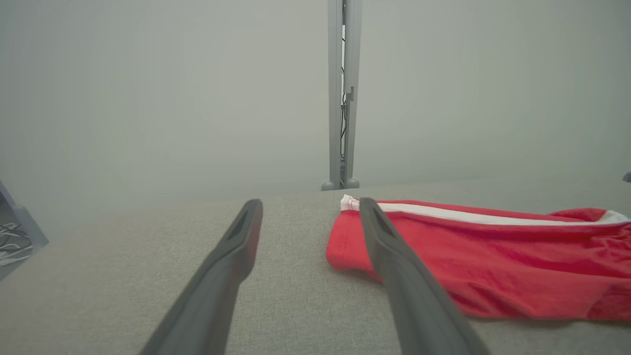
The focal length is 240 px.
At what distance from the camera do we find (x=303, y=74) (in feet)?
1.927

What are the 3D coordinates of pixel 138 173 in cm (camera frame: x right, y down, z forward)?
(-50.0, -3.7, 67.5)

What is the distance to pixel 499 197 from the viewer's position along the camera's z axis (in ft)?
1.263

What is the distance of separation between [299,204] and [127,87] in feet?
1.769

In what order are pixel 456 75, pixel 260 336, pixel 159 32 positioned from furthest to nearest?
pixel 456 75, pixel 159 32, pixel 260 336

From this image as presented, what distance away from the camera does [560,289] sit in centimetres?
18.1

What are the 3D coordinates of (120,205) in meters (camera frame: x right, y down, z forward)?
(-0.590, 0.059, 0.717)

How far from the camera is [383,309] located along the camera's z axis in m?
0.215

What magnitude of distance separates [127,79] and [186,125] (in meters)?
0.163

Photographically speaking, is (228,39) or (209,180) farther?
(209,180)

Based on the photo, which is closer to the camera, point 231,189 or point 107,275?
point 107,275

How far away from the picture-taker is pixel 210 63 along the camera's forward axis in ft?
1.841

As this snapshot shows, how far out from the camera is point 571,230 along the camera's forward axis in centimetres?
23.2

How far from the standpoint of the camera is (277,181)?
0.714 metres

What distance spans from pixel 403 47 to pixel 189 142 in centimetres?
60.2

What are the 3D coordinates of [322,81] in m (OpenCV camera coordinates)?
(0.019, -0.263, 0.597)

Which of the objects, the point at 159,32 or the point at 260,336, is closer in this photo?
the point at 260,336

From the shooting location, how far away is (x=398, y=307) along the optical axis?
0.068 m

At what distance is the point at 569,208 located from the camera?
0.352m

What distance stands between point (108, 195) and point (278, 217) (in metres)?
0.655

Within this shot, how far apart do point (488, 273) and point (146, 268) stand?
359 millimetres

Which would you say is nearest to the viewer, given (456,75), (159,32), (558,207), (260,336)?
(260,336)

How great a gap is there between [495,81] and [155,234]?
83.7cm
